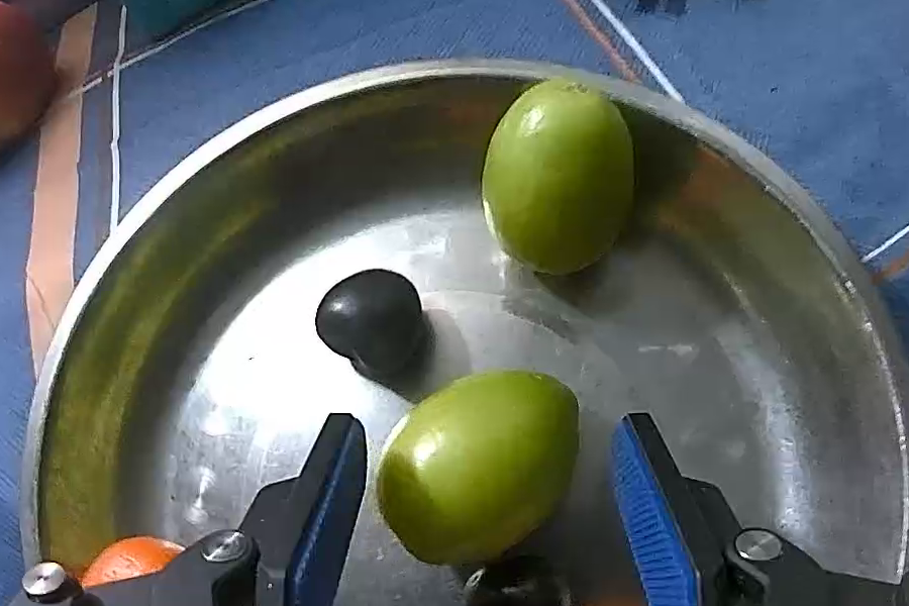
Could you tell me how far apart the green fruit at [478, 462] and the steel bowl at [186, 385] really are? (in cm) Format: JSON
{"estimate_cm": 10.7}

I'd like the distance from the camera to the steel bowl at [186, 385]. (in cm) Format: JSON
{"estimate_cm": 17.7}

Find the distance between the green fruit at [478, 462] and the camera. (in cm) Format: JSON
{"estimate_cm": 12.3}

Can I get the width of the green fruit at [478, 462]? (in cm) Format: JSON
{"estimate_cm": 5.0}

